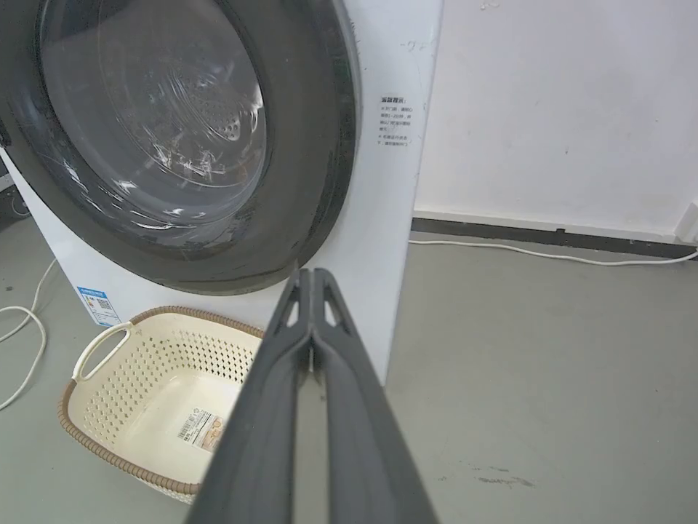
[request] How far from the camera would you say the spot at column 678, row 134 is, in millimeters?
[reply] Looks like 793 millimeters.
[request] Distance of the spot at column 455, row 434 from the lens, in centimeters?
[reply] It's roughly 59.7 centimeters from the lens.
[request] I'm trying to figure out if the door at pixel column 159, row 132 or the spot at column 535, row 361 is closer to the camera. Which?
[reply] Pretty sure it's the door at pixel column 159, row 132.
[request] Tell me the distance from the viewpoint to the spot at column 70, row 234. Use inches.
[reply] That's 20.9 inches.
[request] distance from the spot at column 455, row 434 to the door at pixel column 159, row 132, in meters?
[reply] approx 0.634 meters
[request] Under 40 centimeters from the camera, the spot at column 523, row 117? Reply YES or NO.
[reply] NO.
